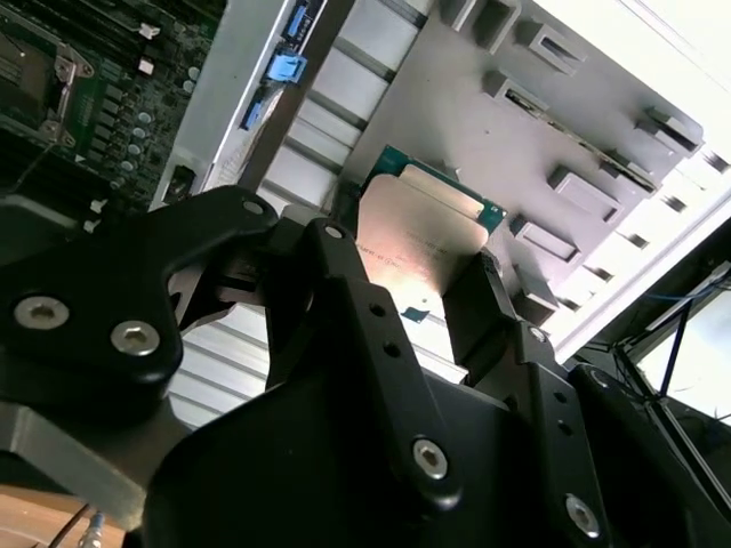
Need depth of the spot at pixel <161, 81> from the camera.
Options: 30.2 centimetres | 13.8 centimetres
30.2 centimetres
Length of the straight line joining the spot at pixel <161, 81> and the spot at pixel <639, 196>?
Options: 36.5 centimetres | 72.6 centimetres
36.5 centimetres
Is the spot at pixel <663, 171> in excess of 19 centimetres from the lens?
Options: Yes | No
Yes
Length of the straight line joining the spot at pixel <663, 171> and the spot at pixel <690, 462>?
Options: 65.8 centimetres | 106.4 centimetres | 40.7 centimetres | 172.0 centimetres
106.4 centimetres
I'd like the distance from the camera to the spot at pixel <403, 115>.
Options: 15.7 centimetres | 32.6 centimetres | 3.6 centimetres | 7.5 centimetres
32.6 centimetres
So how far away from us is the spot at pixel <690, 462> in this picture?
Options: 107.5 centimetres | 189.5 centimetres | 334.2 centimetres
107.5 centimetres
